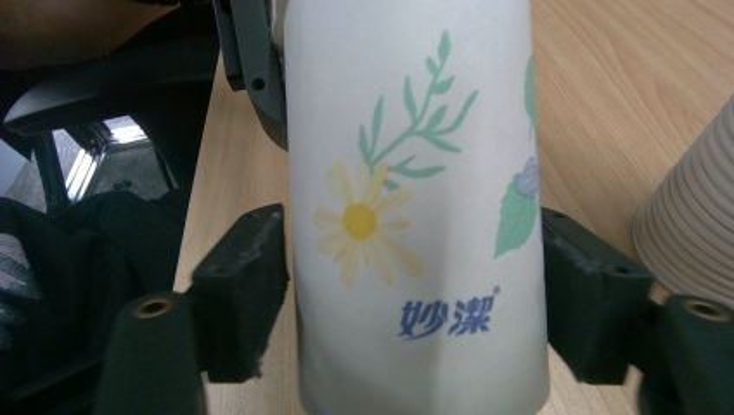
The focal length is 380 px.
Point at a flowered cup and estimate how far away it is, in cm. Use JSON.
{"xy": [419, 246], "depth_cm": 6.5}
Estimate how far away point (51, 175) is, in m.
1.112
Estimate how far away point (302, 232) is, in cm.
7.5
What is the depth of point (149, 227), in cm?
29.0
